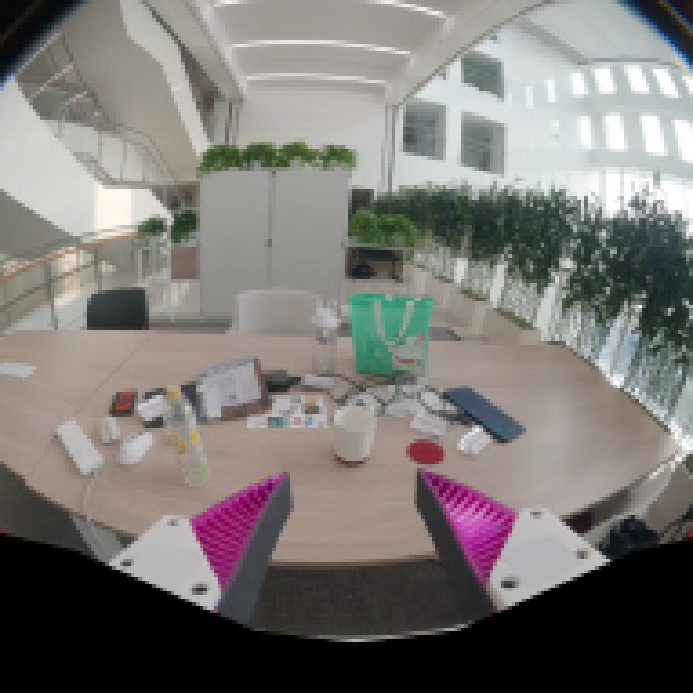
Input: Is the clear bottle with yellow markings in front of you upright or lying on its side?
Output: The bottle is standing upright.
Input: I'm wondering how far point (451, 321) is from point (302, 154). I need it in centimetres. A rough figure will do. Say it as you would aloud.
Output: two hundred sixty-nine centimetres
Input: depth of point (368, 444)
I need it in centimetres. A rough figure will do. Say it as you would aloud.
Output: sixty-six centimetres
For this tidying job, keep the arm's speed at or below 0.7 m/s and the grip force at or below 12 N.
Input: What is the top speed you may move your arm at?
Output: The arm may move at up to 0.7 m/s.
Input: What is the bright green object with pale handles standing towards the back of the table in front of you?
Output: A bag
Input: I'd like to know how much farther the spot near (386, 331) is than the small white cup near (357, 429) from where the camera is. I need it in centimetres. A rough figure will do. Say it as you would aloud.
Output: thirty-seven centimetres
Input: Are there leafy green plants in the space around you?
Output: Yes, there are.
Input: Between point (368, 444) and the spot near (386, 331), how far is it? I need it in centimetres. A rough figure will do. Say it as you would aloud.
Output: forty-three centimetres
